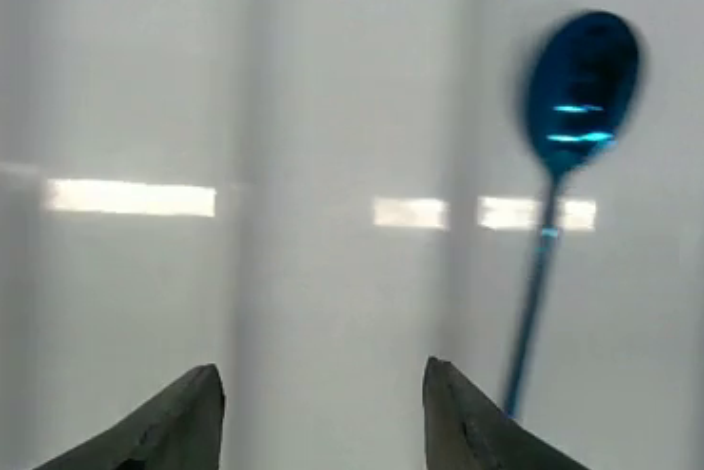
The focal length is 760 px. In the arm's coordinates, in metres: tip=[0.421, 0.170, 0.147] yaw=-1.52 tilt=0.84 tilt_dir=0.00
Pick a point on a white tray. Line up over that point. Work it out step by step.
White tray: at (265, 29)
Spot straight below the gripper: (318, 325)
Error right in the image ≈ -0.017 m
Error up in the image ≈ 0.102 m
Image right, in the arm's axes = (cos(yaw), sin(yaw)) = (cos(-1.52), sin(-1.52)) = (0.051, -0.999)
Image up, in the arm's axes = (-sin(yaw), cos(yaw)) = (0.999, 0.051)
Move = error right * image right + error up * image up = -0.017 * (0.051, -0.999) + 0.102 * (0.999, 0.051) = (0.101, 0.022) m
Goal = tip + move = (0.421, 0.170) + (0.101, 0.022) = (0.522, 0.192) m
Length of the move = sqrt(0.101^2 + 0.022^2) = 0.103 m
Lined up before the move (within 0.02 m)? 0.103 >= 0.02, so no
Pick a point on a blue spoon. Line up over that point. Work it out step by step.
Blue spoon: at (583, 73)
Spot straight below the gripper: (318, 325)
Error right in the image ≈ 0.084 m
Error up in the image ≈ 0.081 m
Image right, in the arm's axes = (cos(yaw), sin(yaw)) = (cos(-1.52), sin(-1.52)) = (0.051, -0.999)
Image up, in the arm's axes = (-sin(yaw), cos(yaw)) = (0.999, 0.051)
Move = error right * image right + error up * image up = 0.084 * (0.051, -0.999) + 0.081 * (0.999, 0.051) = (0.085, -0.080) m
Goal = tip + move = (0.421, 0.170) + (0.085, -0.080) = (0.506, 0.090) m
Length of the move = sqrt(0.085^2 + (-0.080)^2) = 0.117 m
Lined up before the move (within 0.02 m)? 0.117 >= 0.02, so no
